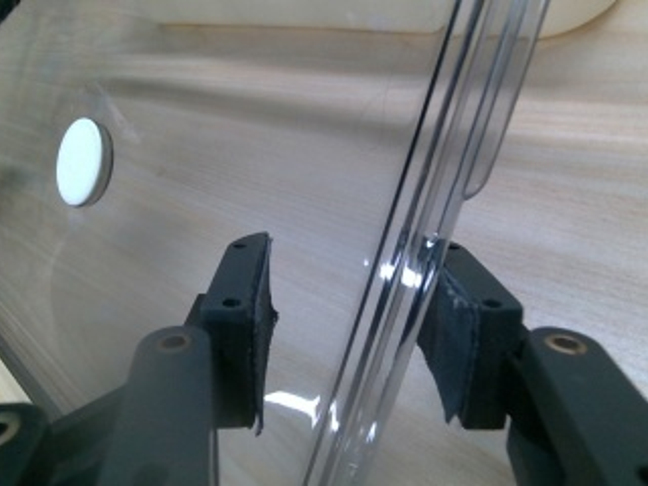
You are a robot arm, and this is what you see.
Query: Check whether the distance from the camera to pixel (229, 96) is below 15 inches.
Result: yes
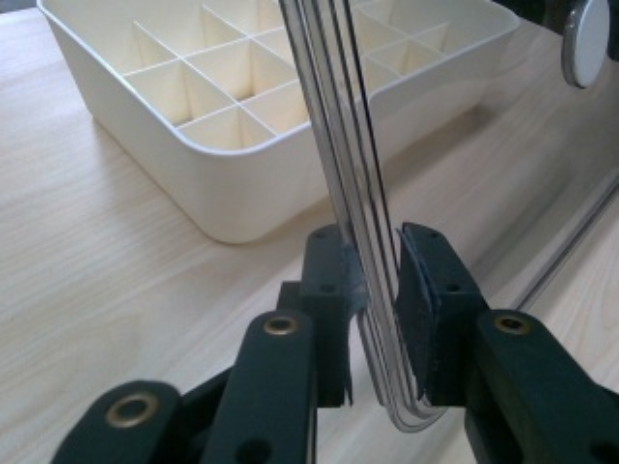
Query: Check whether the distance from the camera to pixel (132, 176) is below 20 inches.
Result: yes
